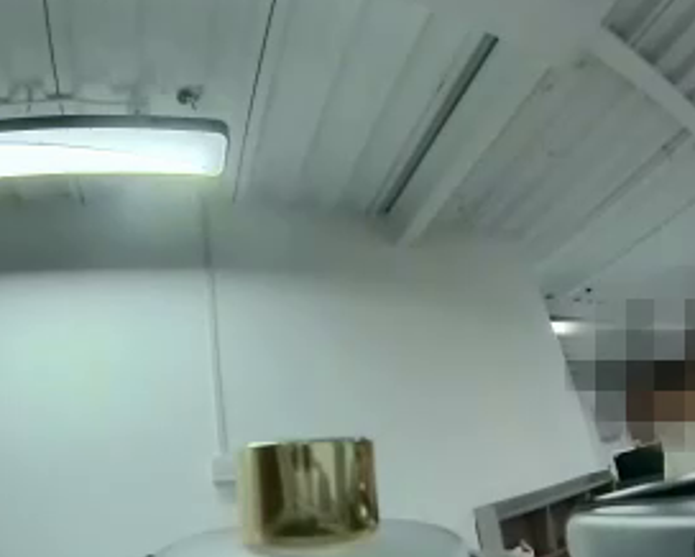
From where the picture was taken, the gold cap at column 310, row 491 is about 81mm away.
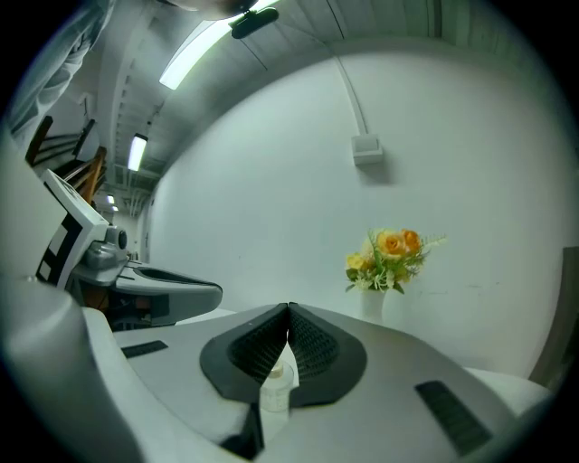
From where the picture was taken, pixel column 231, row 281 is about 579mm away.
